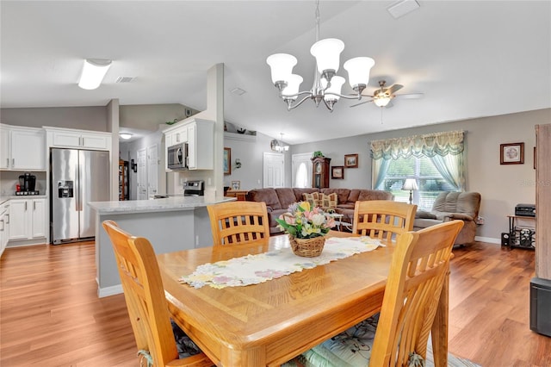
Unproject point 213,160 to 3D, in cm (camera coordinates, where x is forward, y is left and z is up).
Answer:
(460, 102, 37)

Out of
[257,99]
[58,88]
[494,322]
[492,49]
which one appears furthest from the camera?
[257,99]

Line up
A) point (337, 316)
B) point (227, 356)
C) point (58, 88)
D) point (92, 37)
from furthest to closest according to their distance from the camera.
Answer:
point (58, 88) → point (92, 37) → point (337, 316) → point (227, 356)

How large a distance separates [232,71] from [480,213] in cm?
530

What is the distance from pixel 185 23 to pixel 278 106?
3.52m

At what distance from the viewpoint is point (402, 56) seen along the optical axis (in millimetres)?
3719

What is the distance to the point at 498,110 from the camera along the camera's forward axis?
16.3 feet

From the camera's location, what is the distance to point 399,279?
2.69 feet

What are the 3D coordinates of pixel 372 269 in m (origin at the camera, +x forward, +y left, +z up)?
(1.29, -0.44, -0.39)

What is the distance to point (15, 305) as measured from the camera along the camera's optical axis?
255 cm

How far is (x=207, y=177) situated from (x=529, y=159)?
552cm

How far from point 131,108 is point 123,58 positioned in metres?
3.26

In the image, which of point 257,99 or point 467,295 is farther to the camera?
point 257,99

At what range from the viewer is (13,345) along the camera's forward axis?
1.95 metres

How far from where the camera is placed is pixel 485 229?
5305 millimetres

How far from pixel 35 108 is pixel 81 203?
6.41ft

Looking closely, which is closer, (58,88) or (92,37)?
(92,37)

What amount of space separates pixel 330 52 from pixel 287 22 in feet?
4.33

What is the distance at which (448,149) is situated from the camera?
571 cm

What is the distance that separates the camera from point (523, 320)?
2.31m

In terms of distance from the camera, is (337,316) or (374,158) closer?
(337,316)

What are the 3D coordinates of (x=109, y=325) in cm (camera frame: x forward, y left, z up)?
(223, 132, -112)

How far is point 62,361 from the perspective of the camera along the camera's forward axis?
178 centimetres
